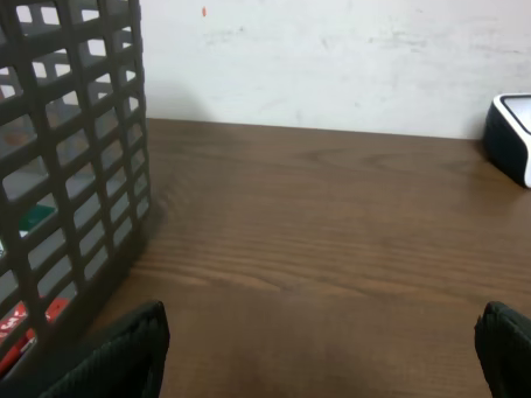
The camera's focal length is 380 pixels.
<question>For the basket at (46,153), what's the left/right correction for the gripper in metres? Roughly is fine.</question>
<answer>left: 0.15 meters</answer>
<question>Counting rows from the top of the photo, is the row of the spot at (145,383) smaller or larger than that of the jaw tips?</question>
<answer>larger</answer>
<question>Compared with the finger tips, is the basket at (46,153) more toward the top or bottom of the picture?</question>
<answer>top</answer>
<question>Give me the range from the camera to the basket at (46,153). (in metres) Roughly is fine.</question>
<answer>around 0.21 meters</answer>
